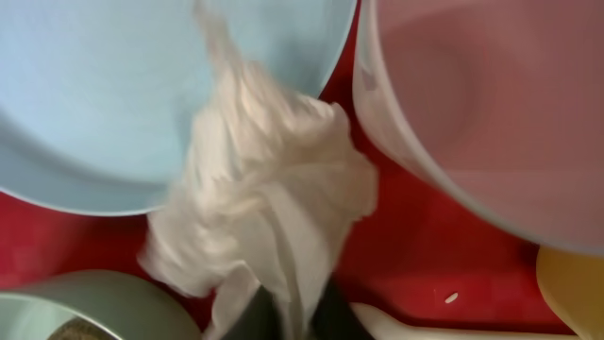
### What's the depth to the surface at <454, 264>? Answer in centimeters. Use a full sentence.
The camera sees the surface at <454, 264> at a depth of 13 cm.

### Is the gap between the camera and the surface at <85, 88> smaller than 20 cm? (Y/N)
Y

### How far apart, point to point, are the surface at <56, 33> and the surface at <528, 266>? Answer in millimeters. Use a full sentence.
The surface at <56, 33> and the surface at <528, 266> sit about 221 mm from each other.

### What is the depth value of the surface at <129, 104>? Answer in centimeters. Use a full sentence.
The range from the camera to the surface at <129, 104> is 13 cm.

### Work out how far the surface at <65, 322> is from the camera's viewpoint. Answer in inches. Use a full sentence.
The surface at <65, 322> is at a depth of 5 in.

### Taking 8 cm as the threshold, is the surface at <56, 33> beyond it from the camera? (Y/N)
Y

